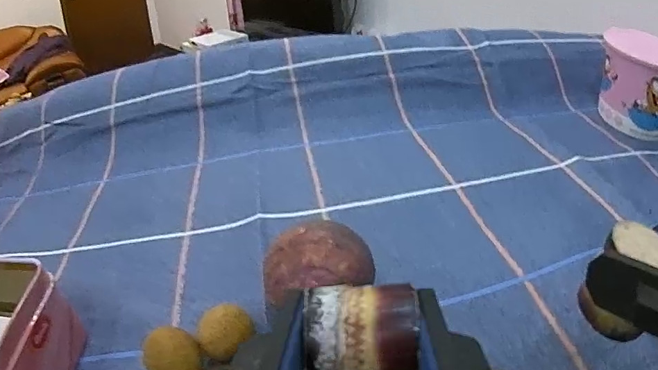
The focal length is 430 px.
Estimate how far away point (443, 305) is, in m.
0.198
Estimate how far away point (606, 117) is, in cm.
36.3
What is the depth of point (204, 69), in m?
0.373
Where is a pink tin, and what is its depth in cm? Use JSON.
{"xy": [646, 76], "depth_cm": 30.2}
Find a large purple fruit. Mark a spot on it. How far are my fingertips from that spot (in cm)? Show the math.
Where the fingertips would meet: pixel (358, 305), depth ≈ 13.1 cm
Large purple fruit: pixel (310, 254), depth ≈ 17.2 cm
Ahead = object depth − fingertip depth = 17.2 − 13.1 = 4.1 cm
Right of the fingertips ≈ -1.9 cm
Down from the fingertips ≈ -1.0 cm
Straight-line distance = √(ahead² + right² + down²) = √(4.1² + (-1.9)² + (-1.0)²) = 4.6 cm
